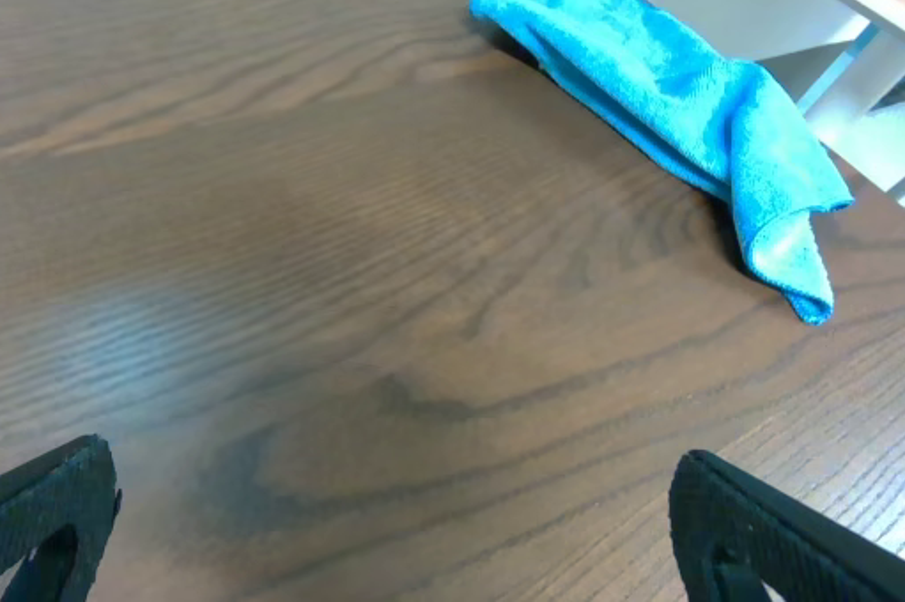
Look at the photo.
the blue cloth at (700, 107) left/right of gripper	right
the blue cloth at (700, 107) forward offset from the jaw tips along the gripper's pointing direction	31 centimeters
